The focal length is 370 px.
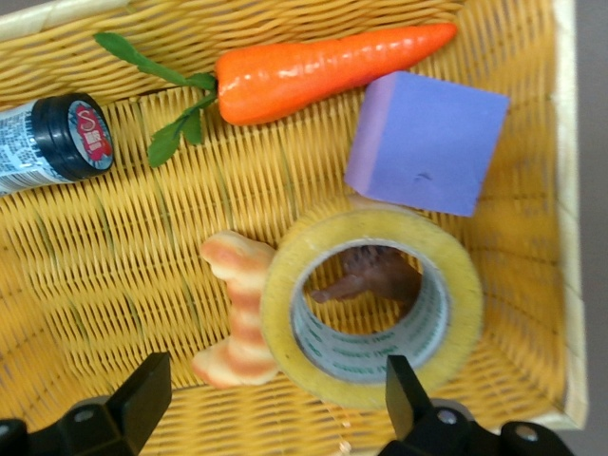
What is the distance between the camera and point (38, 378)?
27.1 cm

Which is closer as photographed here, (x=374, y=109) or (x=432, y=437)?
(x=432, y=437)

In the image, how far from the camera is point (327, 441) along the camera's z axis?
240mm

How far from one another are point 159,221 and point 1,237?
111mm

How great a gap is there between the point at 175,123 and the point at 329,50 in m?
0.095

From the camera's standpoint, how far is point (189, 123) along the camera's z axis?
0.748ft

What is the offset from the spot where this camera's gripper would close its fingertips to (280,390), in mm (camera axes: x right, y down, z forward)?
(-8, 59, 106)

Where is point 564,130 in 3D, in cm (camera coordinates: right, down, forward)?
(12.5, -4.8, 17.6)

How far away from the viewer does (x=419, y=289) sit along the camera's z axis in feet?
0.766

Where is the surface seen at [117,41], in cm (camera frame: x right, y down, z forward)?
(-9.4, -9.4, 18.1)

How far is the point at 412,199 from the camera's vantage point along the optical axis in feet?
0.618

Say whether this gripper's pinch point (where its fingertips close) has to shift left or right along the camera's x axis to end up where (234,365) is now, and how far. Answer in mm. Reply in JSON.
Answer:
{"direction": "left", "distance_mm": 38}

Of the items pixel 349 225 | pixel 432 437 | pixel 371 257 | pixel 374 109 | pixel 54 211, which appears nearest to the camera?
pixel 432 437

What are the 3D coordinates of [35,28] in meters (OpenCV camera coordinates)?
(-0.127, -0.094, 0.171)

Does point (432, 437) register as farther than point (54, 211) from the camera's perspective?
No

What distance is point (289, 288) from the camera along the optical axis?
0.185 metres

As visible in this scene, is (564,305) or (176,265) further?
(176,265)

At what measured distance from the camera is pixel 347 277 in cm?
23.8

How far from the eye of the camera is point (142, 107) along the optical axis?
0.768 feet

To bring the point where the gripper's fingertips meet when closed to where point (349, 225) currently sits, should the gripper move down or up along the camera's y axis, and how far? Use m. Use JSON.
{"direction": "up", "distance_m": 0.062}

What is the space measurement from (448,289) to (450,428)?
89mm

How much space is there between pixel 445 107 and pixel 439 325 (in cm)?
11.0

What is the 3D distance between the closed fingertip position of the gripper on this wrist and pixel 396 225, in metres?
0.082

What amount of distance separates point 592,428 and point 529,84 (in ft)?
0.904

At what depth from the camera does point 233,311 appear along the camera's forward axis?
0.804 feet

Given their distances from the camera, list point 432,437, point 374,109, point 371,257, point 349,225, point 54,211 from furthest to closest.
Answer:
point 54,211, point 371,257, point 374,109, point 349,225, point 432,437

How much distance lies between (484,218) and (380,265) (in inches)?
3.05
